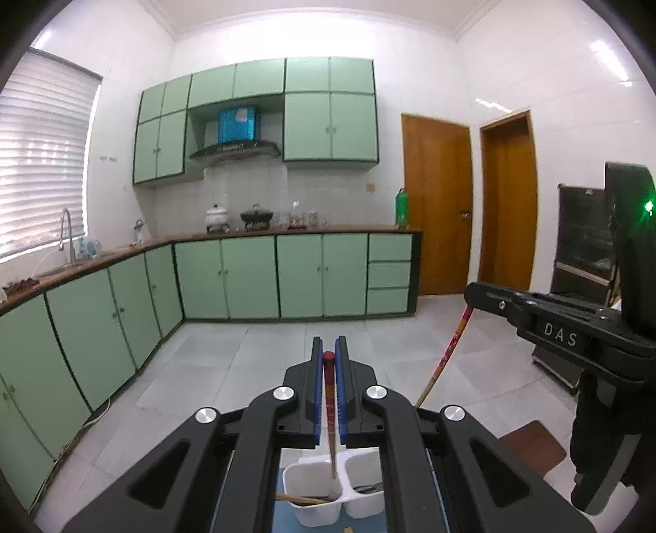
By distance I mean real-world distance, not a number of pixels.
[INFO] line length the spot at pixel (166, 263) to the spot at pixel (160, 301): 0.33 m.
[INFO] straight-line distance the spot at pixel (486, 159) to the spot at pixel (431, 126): 0.71 m.
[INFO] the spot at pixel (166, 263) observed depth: 1.77 m.
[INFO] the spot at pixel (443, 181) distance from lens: 2.35 m.
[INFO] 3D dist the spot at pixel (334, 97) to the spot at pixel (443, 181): 1.43 m.
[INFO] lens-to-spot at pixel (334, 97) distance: 1.69 m.
